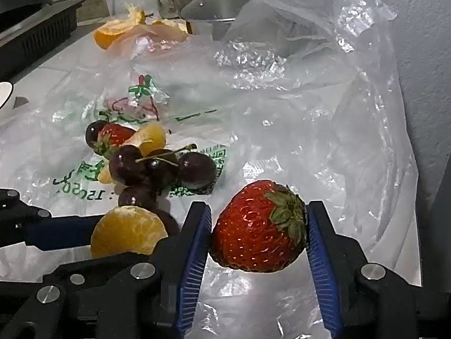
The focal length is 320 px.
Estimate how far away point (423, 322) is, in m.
0.061
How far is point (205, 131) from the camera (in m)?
0.264
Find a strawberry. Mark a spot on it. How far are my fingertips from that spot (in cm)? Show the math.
Where the fingertips would meet: at (259, 214), depth ≈ 12.9 cm
Strawberry: at (259, 232), depth ≈ 10.0 cm
Forward = object depth - fingertip depth = 10.0 - 12.9 = -2.9 cm
Right of the fingertips ≈ 0.0 cm
Down from the fingertips ≈ -0.2 cm
Straight-line distance = sqrt(forward^2 + right^2 + down^2) = sqrt((-2.9)^2 + 0.0^2 + (-0.2)^2) = 2.9 cm
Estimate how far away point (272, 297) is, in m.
0.153
